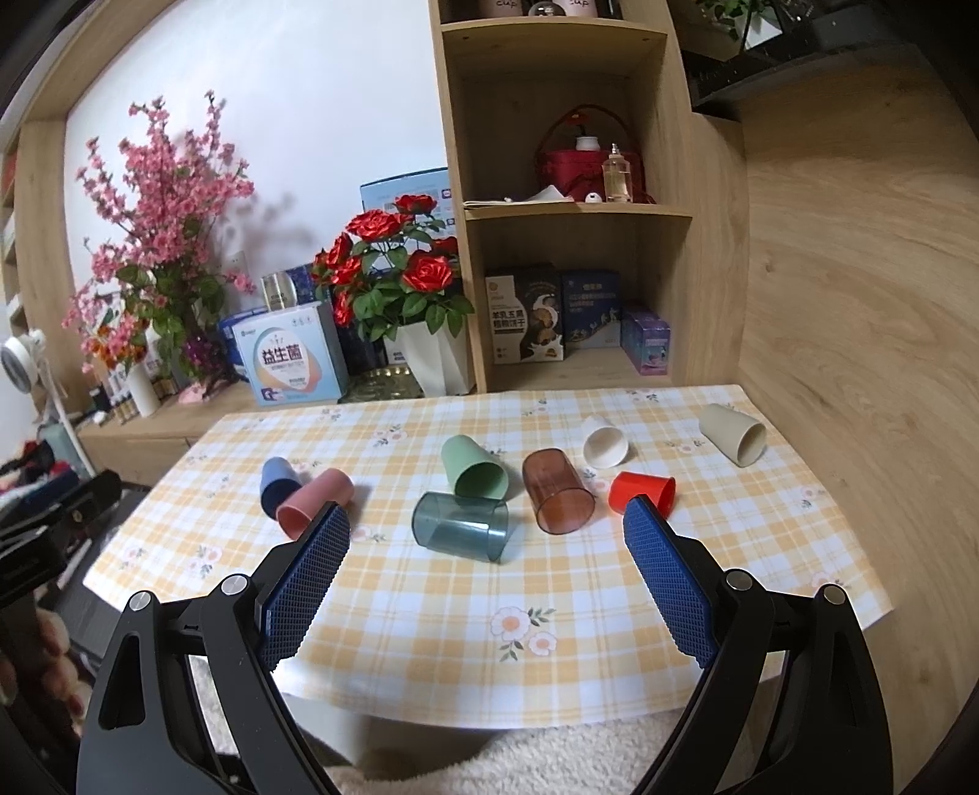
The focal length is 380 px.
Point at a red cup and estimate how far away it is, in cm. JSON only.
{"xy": [661, 490], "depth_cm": 37.3}
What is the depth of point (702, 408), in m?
0.608
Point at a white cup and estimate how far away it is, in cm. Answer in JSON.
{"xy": [606, 445], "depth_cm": 51.6}
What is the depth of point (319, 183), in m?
0.871
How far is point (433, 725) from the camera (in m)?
0.231
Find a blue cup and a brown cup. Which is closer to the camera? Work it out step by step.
Blue cup: at (280, 481), depth: about 45.0 cm
Brown cup: at (562, 501), depth: about 39.8 cm
Compare the depths: 39.8 < 45.0
Answer: brown cup
